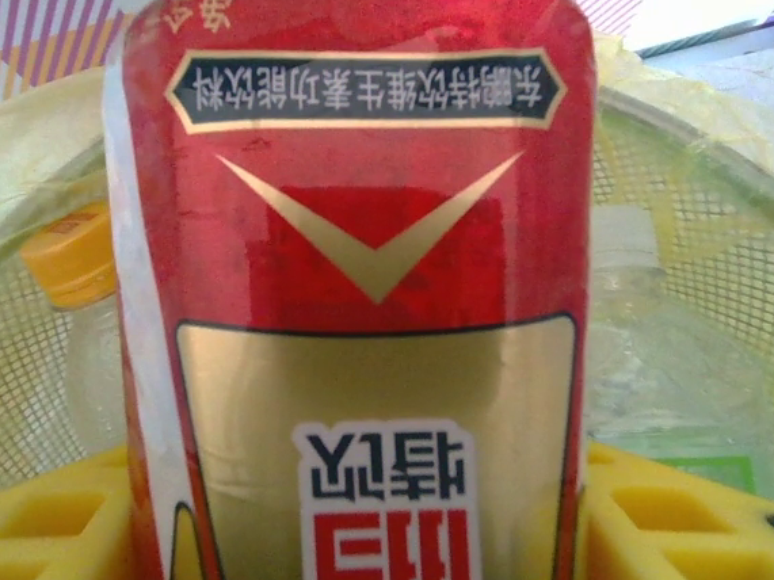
gripper has to go left to reach the whitish cap at [626, 245]?
[A] Yes [B] No
Answer: B
gripper has to go left to reach the orange cap at [68, 260]?
[A] Yes [B] No
Answer: A
Report the depth value at the orange cap at [68, 260].
[A] 2.6 inches [B] 5.5 inches [C] 3.8 inches
Answer: B
How far ahead of the fingertips, along the approach axis, is the whitish cap at [626, 245]?
[A] 2.6 inches [B] 17.5 inches [C] 4.9 inches [D] 9.2 inches
Answer: A
Alignment to the red-labelled bottle at [355, 274], two components please: lateral and vertical.
[A] 0.0 inches left, 1.8 inches up [B] 0.0 inches left, 1.8 inches down
Answer: A
What's the depth to the red-labelled bottle at [355, 274]?
[A] 3.6 inches [B] 2.3 inches [C] 1.5 inches [D] 5.5 inches
Answer: B
